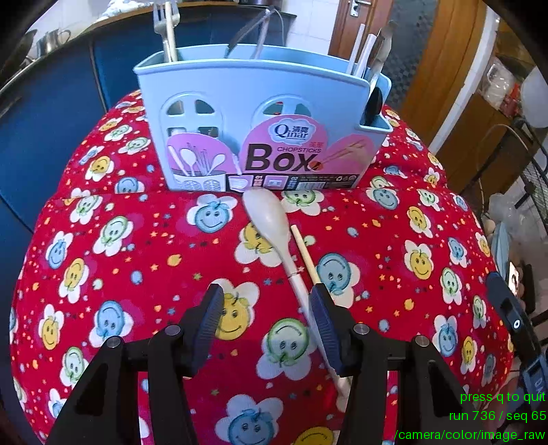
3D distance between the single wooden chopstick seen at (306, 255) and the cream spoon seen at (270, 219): 3.4 centimeters
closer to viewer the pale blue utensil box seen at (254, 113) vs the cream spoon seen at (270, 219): the pale blue utensil box
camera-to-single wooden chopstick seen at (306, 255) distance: 13.9 centimeters
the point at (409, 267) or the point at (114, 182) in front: the point at (409, 267)
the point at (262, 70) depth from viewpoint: 8.8 centimeters
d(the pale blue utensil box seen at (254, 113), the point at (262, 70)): 2.9 centimeters
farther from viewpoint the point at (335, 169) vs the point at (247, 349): the point at (335, 169)
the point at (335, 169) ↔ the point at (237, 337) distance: 14.8 centimeters
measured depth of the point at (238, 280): 13.1 centimeters
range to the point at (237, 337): 11.4 centimeters
